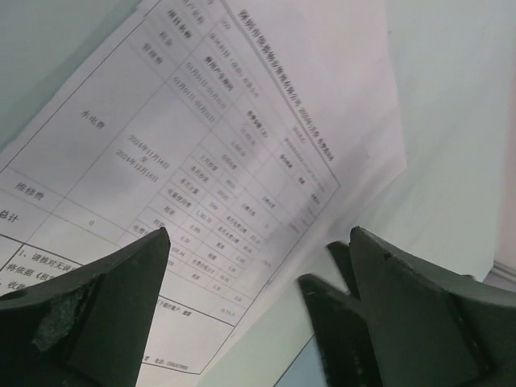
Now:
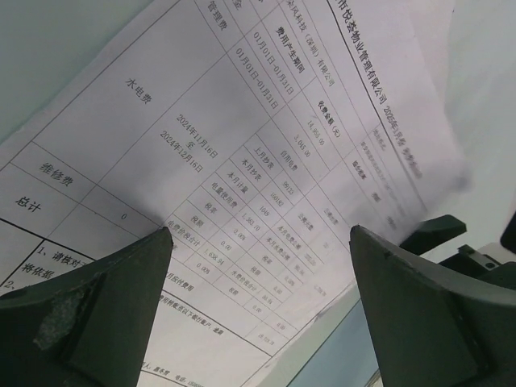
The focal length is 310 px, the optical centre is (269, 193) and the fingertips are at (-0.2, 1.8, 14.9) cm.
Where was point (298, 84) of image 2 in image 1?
[229, 99]
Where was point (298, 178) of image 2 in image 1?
[238, 175]
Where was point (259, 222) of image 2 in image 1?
[210, 216]
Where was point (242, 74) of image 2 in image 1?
[181, 97]
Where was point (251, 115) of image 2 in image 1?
[193, 130]
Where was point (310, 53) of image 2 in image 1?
[235, 74]
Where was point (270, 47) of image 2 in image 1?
[202, 73]
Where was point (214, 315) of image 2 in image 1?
[182, 300]
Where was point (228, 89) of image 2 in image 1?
[170, 111]
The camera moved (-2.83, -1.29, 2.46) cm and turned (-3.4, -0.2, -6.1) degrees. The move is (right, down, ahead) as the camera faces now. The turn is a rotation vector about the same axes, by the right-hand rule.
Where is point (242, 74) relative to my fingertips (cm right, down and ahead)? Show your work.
Match in image 1: (181, 97)
Lens distortion: small
Corrected for the turn = (181, 97) rotated by (3.4, 0.2, 6.1) degrees = (192, 68)
Disparity in x = 192 − 242 = -50 px
Pixels from centre = 192 − 269 = -77 px
Depth = (focal length × move right − pixels from centre × move ahead) / disparity = (310 × (-2.83) − (-77) × 2.46) / (-50) = (-877.3 − (-189.42)) / (-50) = -687.88 / (-50) = 13.8 cm
Right of the camera = (x − centre x) × depth / focal length = (242 − 269) × 13.8 / 310 = -1.2 cm
Down from the camera = (y − centre y) × depth / focal length = (74 − 193) × 13.8 / 310 = -5.3 cm
From the fingertips = (right, down, depth) − fingertips = (-1.2, -5.3, 13.8) − (-0.2, 1.8, 14.9) = (-1.0, -7.1, -1.1) cm
Is that point where the fingertips would close? no
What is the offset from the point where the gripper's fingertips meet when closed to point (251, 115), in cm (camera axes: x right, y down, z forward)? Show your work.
Match in image 1: (193, 130)
Lens distortion: small
Corrected for the turn = (193, 130) rotated by (3.4, 0.2, 6.1) degrees = (201, 103)
Disparity in x = 201 − 251 = -50 px
Pixels from centre = 201 − 269 = -68 px
Depth = (focal length × move right − pixels from centre × move ahead) / disparity = (310 × (-2.83) − (-68) × 2.46) / (-50) = (-877.3 − (-167.28)) / (-50) = -710.02 / (-50) = 14.2 cm
Right of the camera = (x − centre x) × depth / focal length = (251 − 269) × 14.2 / 310 = -0.8 cm
Down from the camera = (y − centre y) × depth / focal length = (115 − 193) × 14.2 / 310 = -3.6 cm
From the fingertips = (right, down, depth) − fingertips = (-0.8, -3.6, 14.2) − (-0.2, 1.8, 14.9) = (-0.6, -5.4, -0.7) cm
Is that point where the fingertips would close? no
